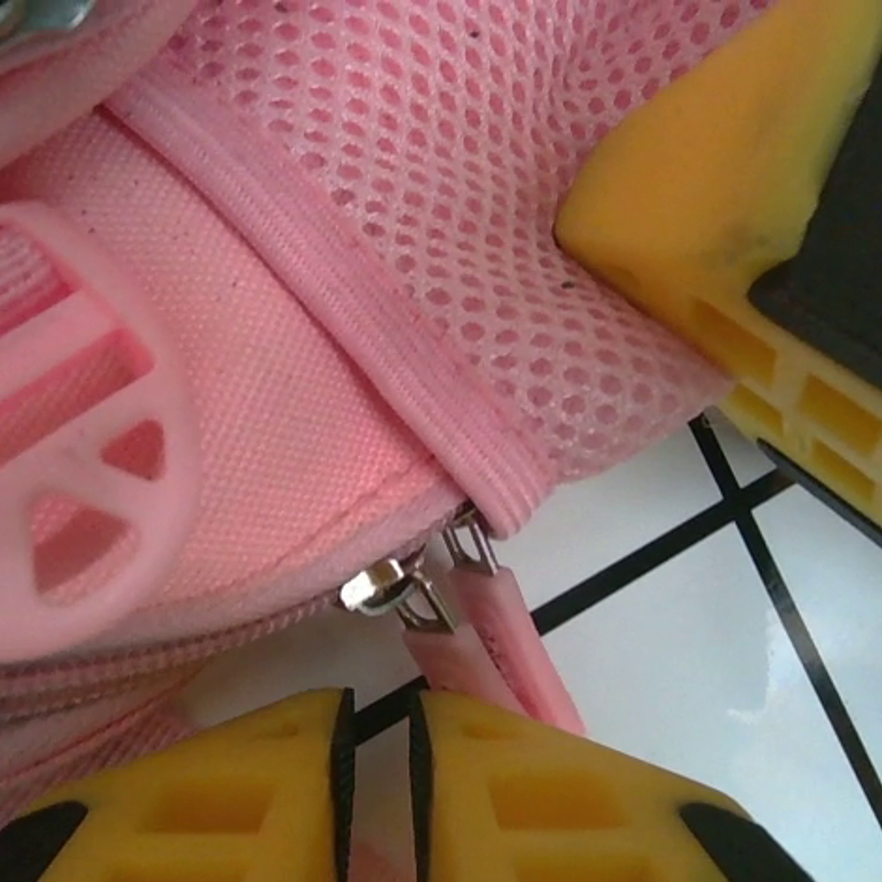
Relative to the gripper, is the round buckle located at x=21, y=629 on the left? yep
